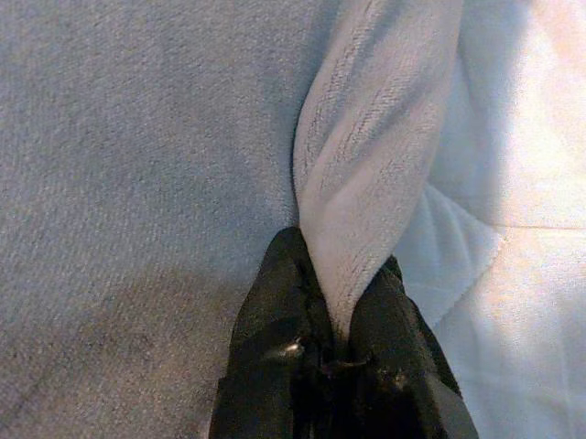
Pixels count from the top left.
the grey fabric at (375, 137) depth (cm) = 8.1
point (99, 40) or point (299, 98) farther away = point (299, 98)
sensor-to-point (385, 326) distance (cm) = 6.4
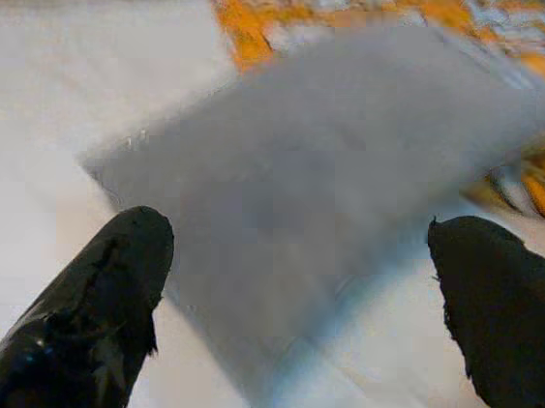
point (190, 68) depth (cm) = 66.7
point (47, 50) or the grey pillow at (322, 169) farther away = point (47, 50)
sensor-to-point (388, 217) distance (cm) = 25.6
